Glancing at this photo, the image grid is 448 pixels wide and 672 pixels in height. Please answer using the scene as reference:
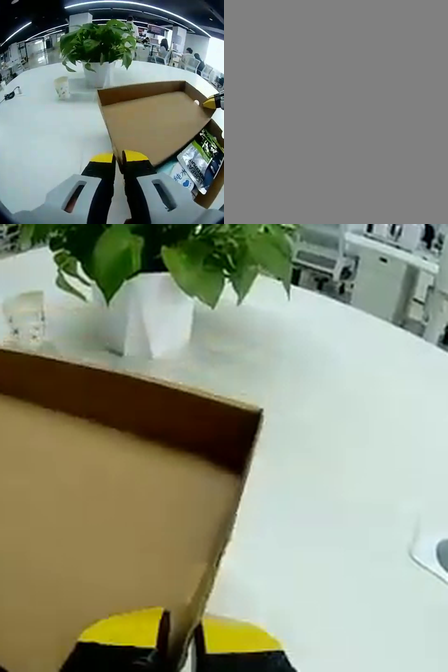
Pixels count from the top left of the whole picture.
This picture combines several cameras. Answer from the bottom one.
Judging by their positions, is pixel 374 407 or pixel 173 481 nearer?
pixel 173 481

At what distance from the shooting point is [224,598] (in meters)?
0.231

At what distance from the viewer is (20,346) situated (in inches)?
18.04

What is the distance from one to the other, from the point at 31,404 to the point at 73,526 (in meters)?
0.109

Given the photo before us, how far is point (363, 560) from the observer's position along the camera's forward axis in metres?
0.265

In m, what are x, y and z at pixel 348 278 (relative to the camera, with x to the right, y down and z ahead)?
(1.128, -1.461, 2.663)

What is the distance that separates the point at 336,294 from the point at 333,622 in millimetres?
3141

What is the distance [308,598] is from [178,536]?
134mm

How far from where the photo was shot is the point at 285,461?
0.342 m

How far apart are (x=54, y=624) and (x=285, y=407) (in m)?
0.347

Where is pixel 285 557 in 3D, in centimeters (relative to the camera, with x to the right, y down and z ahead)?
(5.0, 8.5, 26.1)

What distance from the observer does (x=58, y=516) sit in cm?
15.9

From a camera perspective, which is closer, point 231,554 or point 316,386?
point 231,554

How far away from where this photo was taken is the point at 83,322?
1.811 feet

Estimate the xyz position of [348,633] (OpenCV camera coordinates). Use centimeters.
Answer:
(9.4, 13.3, 21.7)

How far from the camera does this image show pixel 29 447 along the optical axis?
0.187 metres

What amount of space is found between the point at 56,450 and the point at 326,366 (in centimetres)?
43.0

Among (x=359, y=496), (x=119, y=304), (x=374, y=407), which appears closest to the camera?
(x=359, y=496)

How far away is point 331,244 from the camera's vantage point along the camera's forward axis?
8.256ft

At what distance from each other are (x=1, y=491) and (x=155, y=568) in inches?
3.91

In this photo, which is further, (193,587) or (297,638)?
(297,638)

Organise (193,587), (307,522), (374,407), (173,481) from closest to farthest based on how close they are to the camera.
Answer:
(193,587) → (173,481) → (307,522) → (374,407)

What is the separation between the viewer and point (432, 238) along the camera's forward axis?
4.035 metres
